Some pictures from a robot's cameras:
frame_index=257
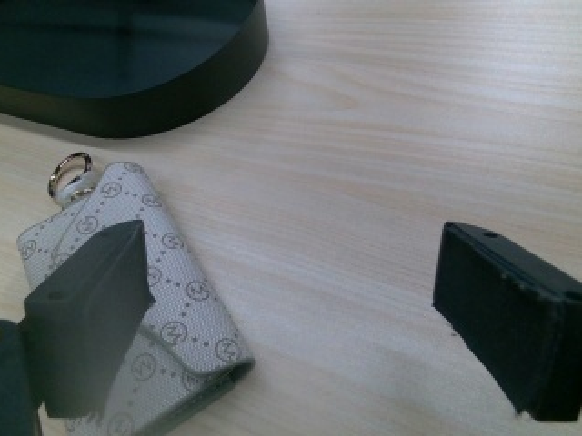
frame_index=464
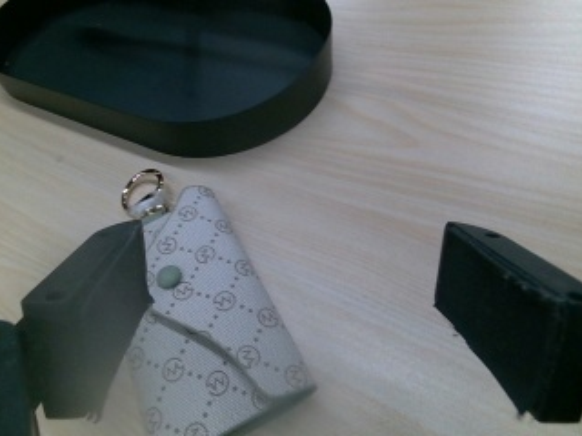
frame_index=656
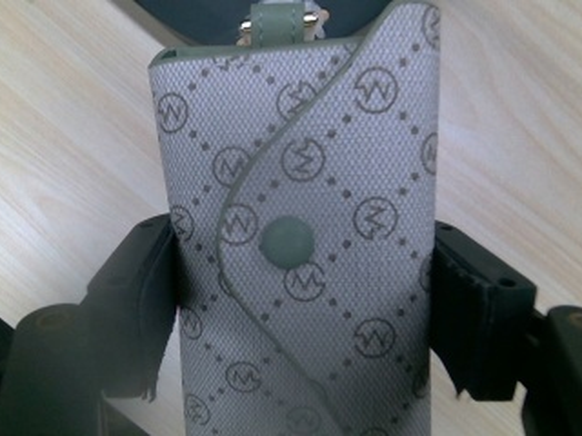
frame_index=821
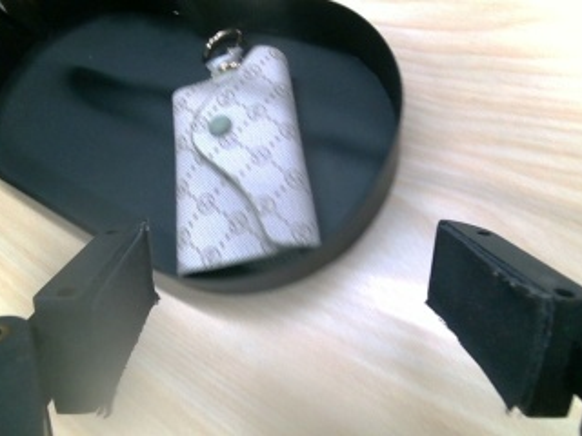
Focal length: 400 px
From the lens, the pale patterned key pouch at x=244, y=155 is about 16.8 cm away.
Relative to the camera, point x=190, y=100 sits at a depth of 19.6 cm.
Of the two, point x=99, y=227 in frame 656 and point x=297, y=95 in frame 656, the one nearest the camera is point x=297, y=95 in frame 656.
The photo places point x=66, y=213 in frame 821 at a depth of 20.1 cm.
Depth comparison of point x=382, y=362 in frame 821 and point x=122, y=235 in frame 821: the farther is point x=382, y=362 in frame 821.
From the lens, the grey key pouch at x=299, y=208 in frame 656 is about 7.7 cm away.
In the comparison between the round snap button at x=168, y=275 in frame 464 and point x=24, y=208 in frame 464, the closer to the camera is the round snap button at x=168, y=275 in frame 464.
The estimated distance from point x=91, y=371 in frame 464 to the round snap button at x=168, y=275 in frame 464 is 9.5 cm.
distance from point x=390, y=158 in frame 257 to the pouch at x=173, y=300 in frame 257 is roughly 11.7 cm
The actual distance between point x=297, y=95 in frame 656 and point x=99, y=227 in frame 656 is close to 16.4 cm.
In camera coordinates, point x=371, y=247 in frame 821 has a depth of 17.2 cm.
